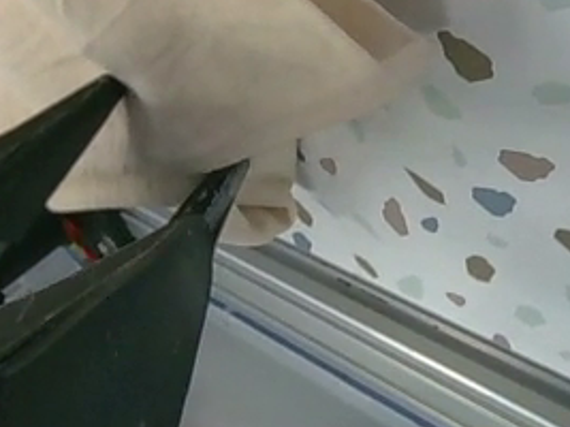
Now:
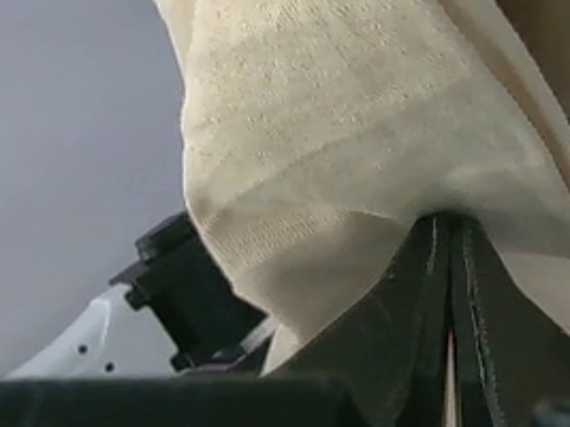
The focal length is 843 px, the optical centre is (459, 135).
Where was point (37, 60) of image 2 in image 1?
out of view
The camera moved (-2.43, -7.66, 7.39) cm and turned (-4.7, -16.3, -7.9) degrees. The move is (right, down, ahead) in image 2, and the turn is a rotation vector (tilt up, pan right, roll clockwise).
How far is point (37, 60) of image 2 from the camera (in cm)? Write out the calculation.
Match in image 1: out of view, so can't triangulate
Depth by eye ≈ 71.6 cm
